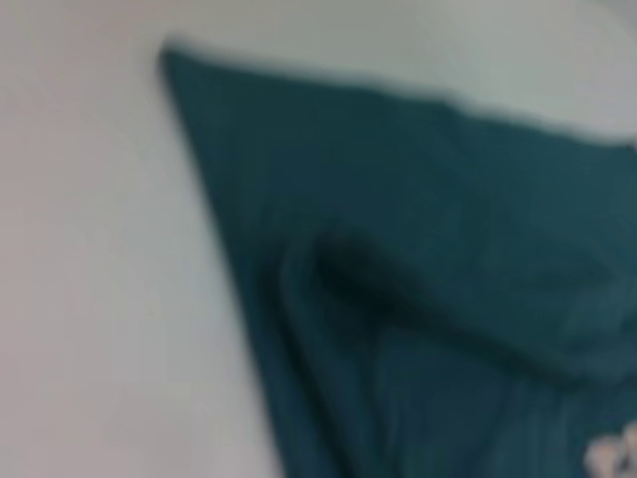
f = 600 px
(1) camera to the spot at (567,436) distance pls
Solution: About 33.0 cm.
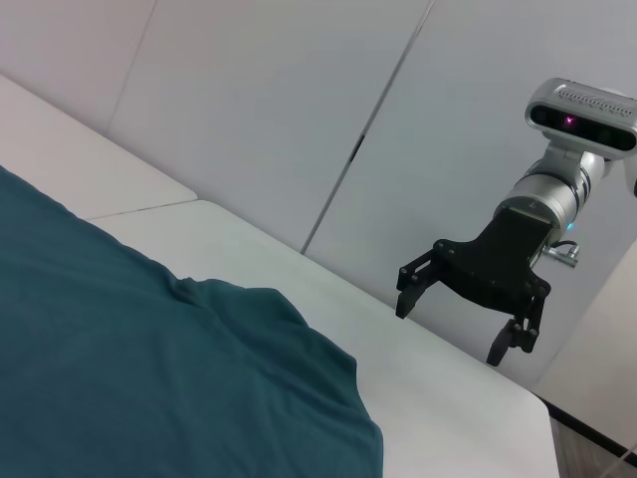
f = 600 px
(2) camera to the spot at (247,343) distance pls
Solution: About 57.5 cm.
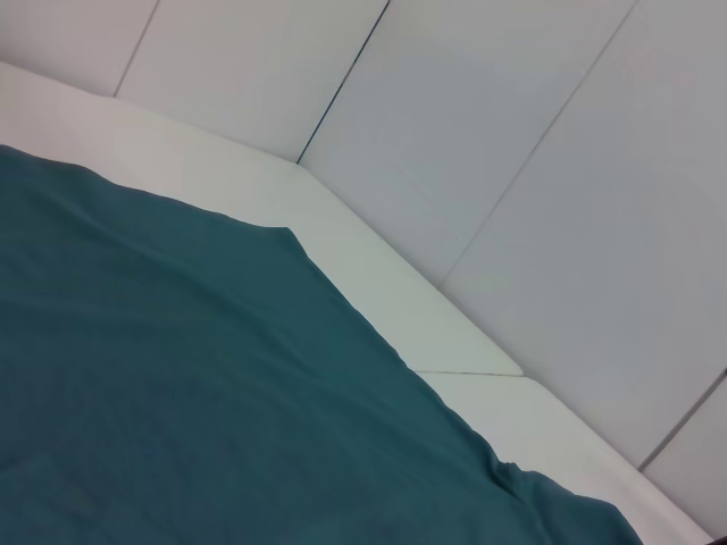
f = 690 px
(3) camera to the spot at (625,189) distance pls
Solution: About 90.0 cm.
